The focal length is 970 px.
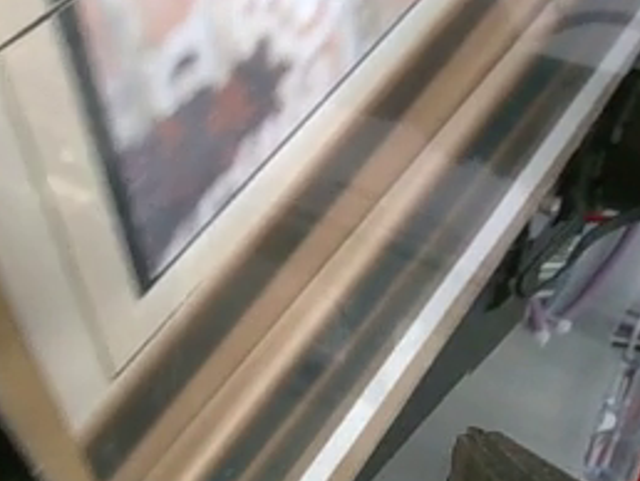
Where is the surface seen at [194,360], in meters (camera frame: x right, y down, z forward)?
(-0.027, 0.026, 0.204)

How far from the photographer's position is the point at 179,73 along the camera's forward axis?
0.165 m

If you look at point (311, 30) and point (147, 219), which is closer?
point (147, 219)

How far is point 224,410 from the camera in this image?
22.4 cm

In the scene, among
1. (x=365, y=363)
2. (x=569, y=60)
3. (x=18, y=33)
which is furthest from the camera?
(x=569, y=60)

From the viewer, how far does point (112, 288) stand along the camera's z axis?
16.9 centimetres

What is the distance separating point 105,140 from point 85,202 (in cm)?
1.0

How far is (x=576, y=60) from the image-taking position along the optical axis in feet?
1.239

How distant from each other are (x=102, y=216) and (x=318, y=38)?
2.61 inches

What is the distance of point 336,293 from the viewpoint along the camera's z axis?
25.6cm

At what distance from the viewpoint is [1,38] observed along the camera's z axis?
128 mm

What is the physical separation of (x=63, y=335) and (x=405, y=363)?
180 millimetres

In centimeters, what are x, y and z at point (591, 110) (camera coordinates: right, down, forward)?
(11.4, -5.4, 42.8)

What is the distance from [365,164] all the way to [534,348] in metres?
0.317

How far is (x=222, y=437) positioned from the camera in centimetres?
22.7

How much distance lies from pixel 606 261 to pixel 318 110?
447 millimetres

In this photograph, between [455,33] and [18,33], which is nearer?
[18,33]

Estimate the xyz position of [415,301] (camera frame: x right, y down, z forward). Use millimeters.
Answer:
(30, 20, 315)

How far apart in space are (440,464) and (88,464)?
292mm

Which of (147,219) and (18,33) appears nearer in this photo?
(18,33)

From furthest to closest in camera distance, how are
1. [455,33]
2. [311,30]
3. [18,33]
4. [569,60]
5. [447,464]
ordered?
1. [447,464]
2. [569,60]
3. [455,33]
4. [311,30]
5. [18,33]

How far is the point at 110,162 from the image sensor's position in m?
0.157

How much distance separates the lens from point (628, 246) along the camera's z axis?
68.5 centimetres
